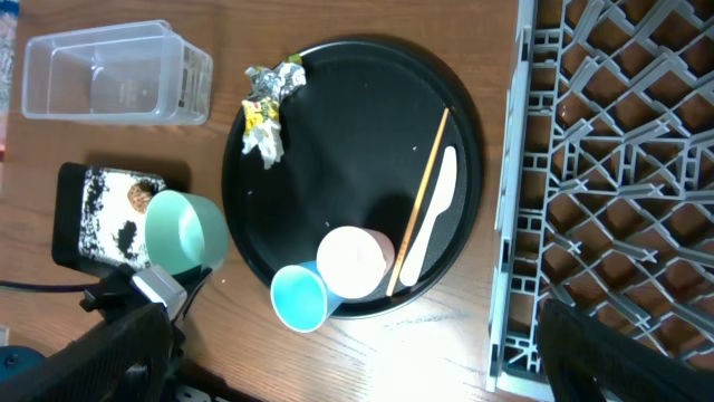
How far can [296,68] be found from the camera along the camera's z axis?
490mm

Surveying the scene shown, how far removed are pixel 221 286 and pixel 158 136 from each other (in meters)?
0.276

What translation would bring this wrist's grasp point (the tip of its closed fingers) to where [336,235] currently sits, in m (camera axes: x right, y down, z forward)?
(-0.019, 0.004, 0.301)

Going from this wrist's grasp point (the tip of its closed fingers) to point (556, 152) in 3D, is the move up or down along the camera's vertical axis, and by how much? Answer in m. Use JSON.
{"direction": "up", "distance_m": 0.086}

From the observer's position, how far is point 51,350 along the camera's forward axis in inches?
27.82

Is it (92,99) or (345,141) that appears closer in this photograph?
(345,141)

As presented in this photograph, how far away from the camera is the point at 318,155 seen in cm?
49.8

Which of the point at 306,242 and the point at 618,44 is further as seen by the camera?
the point at 306,242

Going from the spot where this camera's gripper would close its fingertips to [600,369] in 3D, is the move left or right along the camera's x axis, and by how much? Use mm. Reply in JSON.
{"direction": "right", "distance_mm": 48}

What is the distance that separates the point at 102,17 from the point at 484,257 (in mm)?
781

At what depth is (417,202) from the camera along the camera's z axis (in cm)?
44.5

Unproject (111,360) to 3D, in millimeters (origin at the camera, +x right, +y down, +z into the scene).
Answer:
(-47, 31, 70)

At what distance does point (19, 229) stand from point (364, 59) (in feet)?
2.629

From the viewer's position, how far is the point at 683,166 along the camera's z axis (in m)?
0.340

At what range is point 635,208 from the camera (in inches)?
14.25

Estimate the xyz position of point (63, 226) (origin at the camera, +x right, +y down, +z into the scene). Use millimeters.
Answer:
(-537, 49, 662)

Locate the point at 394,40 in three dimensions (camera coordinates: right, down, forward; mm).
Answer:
(52, -204, 465)

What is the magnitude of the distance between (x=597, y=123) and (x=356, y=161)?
0.896 feet

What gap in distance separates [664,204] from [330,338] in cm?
41.0

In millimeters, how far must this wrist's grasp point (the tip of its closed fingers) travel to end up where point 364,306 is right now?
388

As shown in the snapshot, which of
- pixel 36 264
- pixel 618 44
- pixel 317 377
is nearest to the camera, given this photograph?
pixel 618 44

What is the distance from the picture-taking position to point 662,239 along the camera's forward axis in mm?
355

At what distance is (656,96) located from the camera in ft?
1.178

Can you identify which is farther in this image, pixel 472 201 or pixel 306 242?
pixel 306 242

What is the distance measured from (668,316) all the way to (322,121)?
0.437 m

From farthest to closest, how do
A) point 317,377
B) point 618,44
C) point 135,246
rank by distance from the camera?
point 135,246, point 317,377, point 618,44

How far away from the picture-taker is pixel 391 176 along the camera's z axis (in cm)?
46.0
